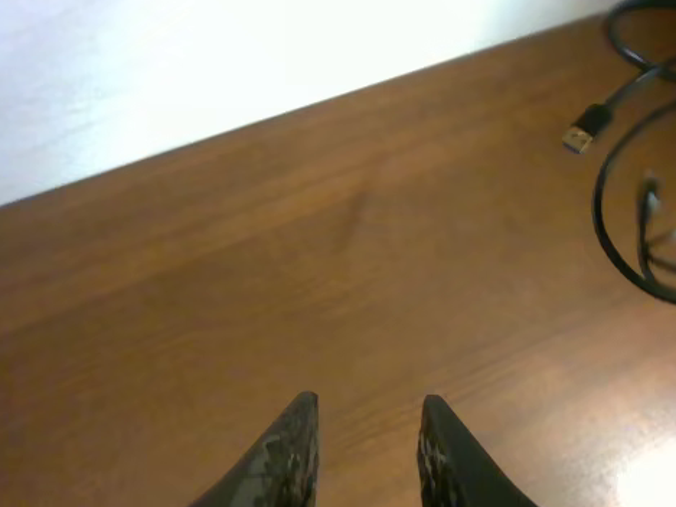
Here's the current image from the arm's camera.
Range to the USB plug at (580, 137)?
roughly 0.635 meters
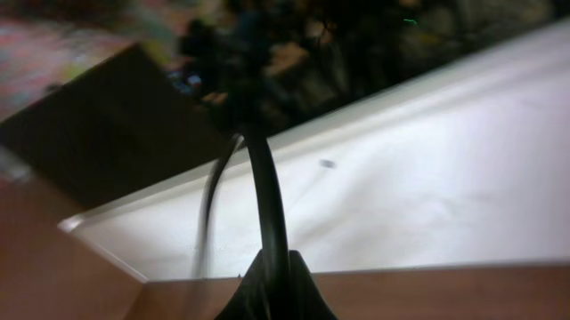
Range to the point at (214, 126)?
roughly 1.780 meters
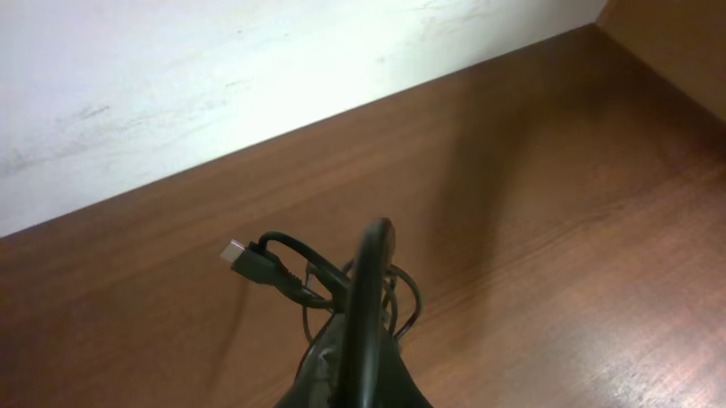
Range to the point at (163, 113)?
roughly 0.538 meters
